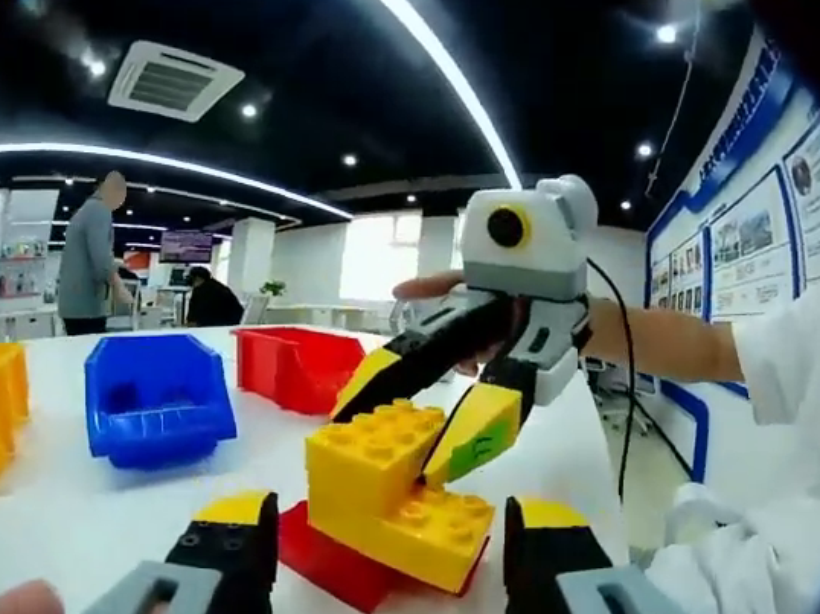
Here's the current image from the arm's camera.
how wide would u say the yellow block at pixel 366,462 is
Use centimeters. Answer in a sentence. The real width of the yellow block at pixel 366,462 is roughly 3.8 cm.
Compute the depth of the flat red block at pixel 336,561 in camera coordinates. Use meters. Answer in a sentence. Seen from the camera, the flat red block at pixel 336,561 lies at a depth of 0.116 m.
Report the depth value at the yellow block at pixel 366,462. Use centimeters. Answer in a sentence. Looking through the camera, the yellow block at pixel 366,462 is about 9.7 cm away.
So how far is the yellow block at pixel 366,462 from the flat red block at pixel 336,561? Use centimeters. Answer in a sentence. The segment joining the yellow block at pixel 366,462 and the flat red block at pixel 336,561 has a length of 6.1 cm.
